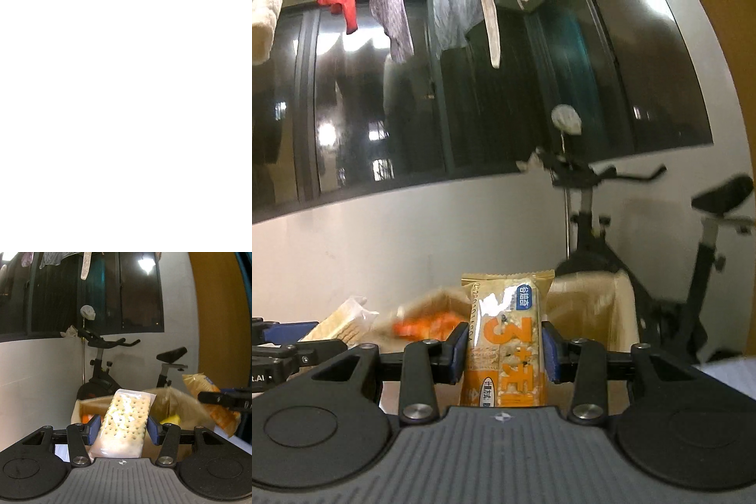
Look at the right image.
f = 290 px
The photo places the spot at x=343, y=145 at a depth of 112.9 centimeters.
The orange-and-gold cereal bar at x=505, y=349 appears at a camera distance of 11.3 centimeters.
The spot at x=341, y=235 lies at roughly 103.3 centimeters from the camera.
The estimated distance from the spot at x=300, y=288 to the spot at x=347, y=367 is 116.3 centimeters.
